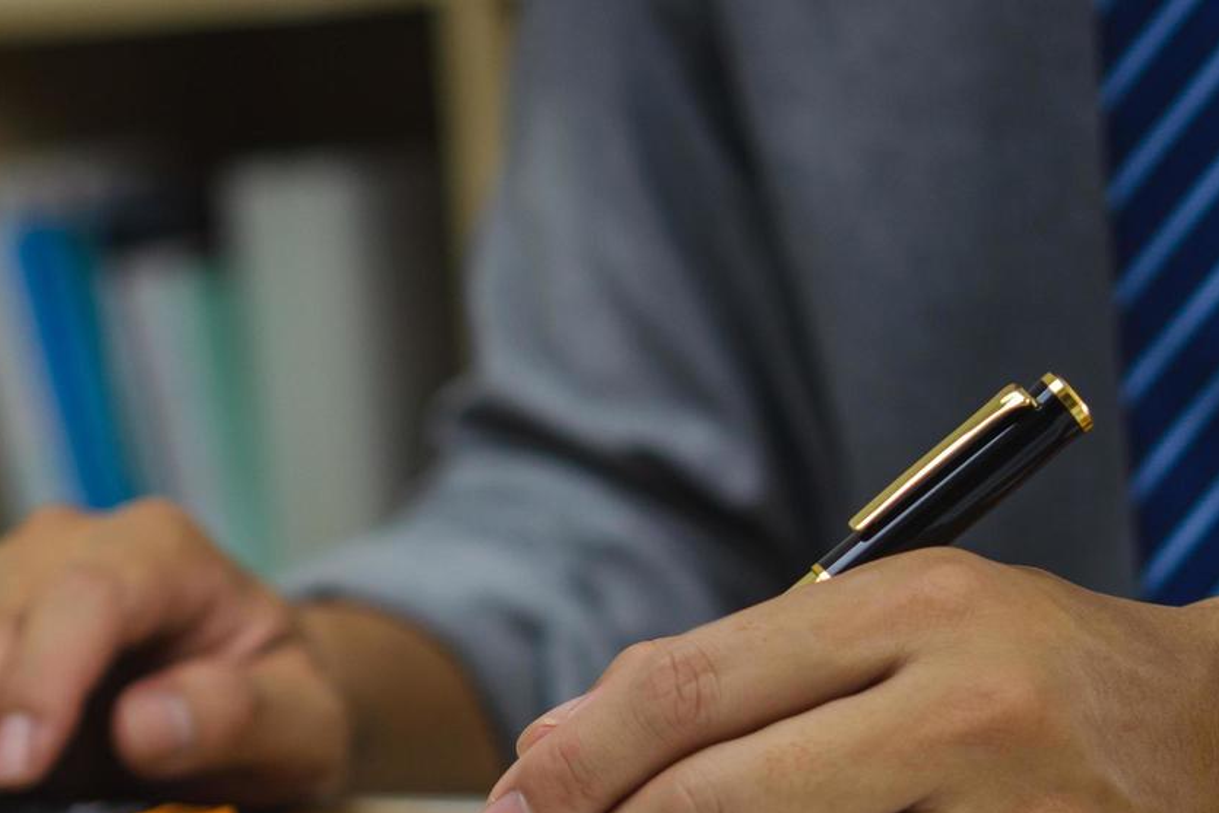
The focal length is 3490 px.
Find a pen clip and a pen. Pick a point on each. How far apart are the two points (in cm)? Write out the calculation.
Pen clip: at (946, 453), depth ≈ 52.6 cm
Pen: at (898, 527), depth ≈ 52.9 cm
Difference across the image ≈ 1.3 cm
Depth difference = 52.9 - 52.6 = 0.3 cm
Total distance = √(difference across the image² + depth difference²) = √(1.3² + 0.3²) = 1.3 cm
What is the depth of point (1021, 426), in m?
0.522
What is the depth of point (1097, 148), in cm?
74.4
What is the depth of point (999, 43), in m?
0.755
